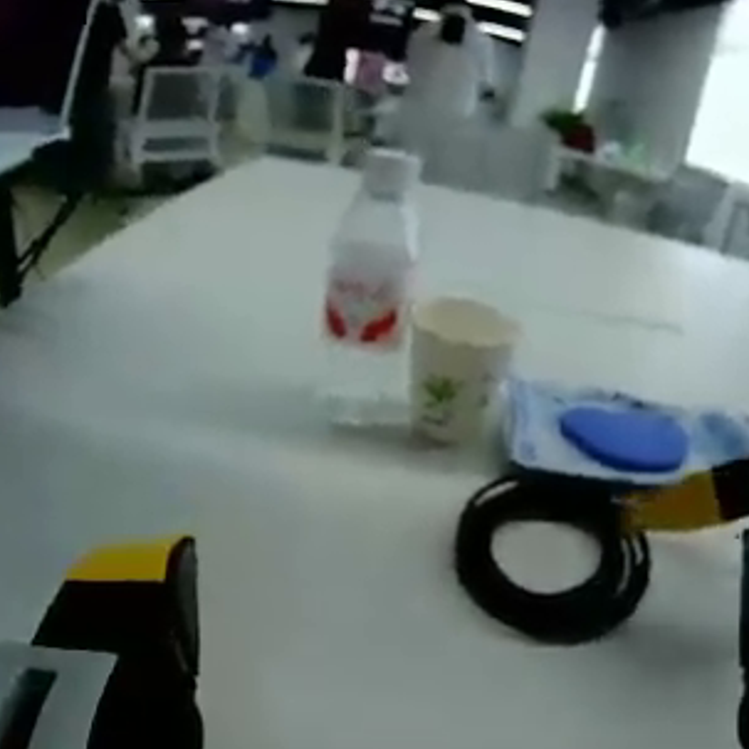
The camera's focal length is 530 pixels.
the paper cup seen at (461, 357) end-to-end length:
98 millimeters
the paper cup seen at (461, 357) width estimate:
60 millimeters
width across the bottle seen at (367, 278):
50 millimeters
